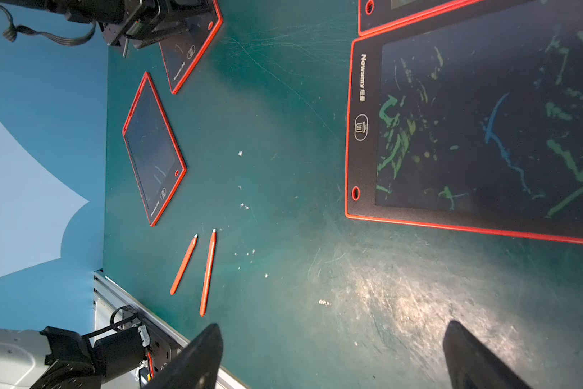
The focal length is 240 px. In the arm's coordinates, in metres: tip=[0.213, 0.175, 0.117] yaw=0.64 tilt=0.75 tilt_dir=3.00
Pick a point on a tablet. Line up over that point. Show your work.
Tablet: pixel (510, 108)
Where the gripper would land: (412, 280)
Gap right in the image ≈ 0.062 m
Gap up in the image ≈ 0.110 m
Image right, in the arm's axes = (cos(yaw), sin(yaw)) = (cos(0.64), sin(0.64)) = (0.802, 0.597)
Image up, in the arm's axes = (-sin(yaw), cos(yaw)) = (-0.597, 0.802)
Move = gap right × image right + gap up × image up = 0.062 × (0.802, 0.597) + 0.110 × (-0.597, 0.802) = (-0.016, 0.125) m
Target = tip + move = (0.213, 0.175) + (-0.016, 0.125) = (0.197, 0.300) m
Length of the move = √((-0.016)² + 0.125²) = 0.126 m
Lined up before the move (within 0.02 m)? 0.126 ≥ 0.02, so no
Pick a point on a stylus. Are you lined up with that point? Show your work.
Stylus: pixel (191, 246)
Where the gripper would land: (412, 280)
Gap right in the image ≈ -0.313 m
Gap up in the image ≈ 0.000 m
Image right, in the arm's axes = (cos(yaw), sin(yaw)) = (cos(0.64), sin(0.64)) = (0.802, 0.597)
Image up, in the arm's axes = (-sin(yaw), cos(yaw)) = (-0.597, 0.802)
Move = gap right × image right + gap up × image up = -0.313 × (0.802, 0.597) + 0.000 × (-0.597, 0.802) = (-0.251, -0.187) m
Target = tip + move = (0.213, 0.175) + (-0.251, -0.187) = (-0.038, -0.012) m
Length of the move = √((-0.251)² + (-0.187)²) = 0.313 m
Lined up (within 0.02 m)? 0.313 ≥ 0.02, so no
